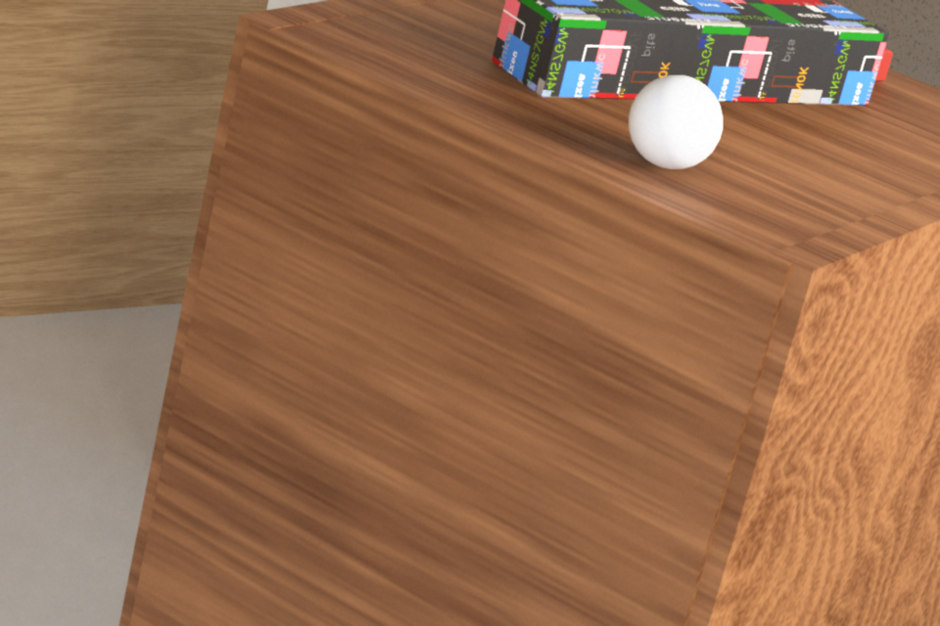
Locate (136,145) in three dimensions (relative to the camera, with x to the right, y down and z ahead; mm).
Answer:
(-536, -270, 4187)

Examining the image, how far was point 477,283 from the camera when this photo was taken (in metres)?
1.08

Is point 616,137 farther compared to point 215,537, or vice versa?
point 215,537

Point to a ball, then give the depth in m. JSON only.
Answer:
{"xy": [675, 121], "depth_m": 1.047}

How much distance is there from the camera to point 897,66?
4.86m

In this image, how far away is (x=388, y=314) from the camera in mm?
1114

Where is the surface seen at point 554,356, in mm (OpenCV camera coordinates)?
(35, 18, 1068)

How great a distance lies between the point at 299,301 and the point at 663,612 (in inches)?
8.44

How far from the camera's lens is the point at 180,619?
1221 millimetres

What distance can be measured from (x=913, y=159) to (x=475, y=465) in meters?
0.24

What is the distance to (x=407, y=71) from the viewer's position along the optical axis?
1.11 meters

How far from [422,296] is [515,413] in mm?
64

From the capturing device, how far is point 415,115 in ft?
3.56

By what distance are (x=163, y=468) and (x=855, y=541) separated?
319 millimetres

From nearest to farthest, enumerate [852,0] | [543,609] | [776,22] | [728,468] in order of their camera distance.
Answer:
[728,468] → [543,609] → [776,22] → [852,0]

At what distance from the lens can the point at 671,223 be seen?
3.359ft

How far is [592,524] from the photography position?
1.07 m
